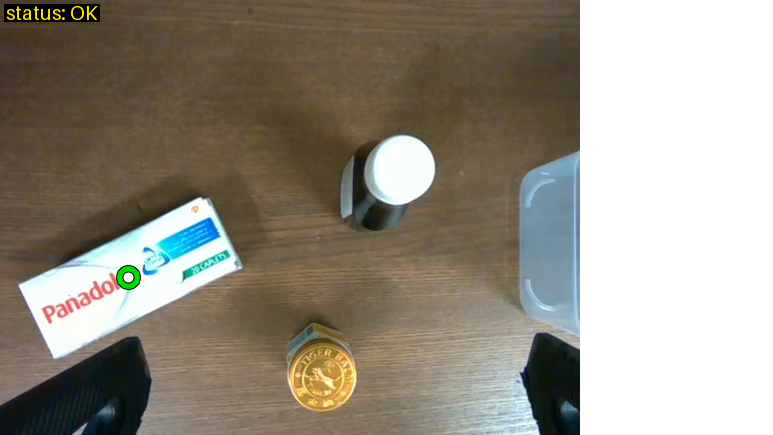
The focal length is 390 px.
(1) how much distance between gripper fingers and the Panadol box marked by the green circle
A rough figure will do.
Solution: 191 millimetres, roughly.
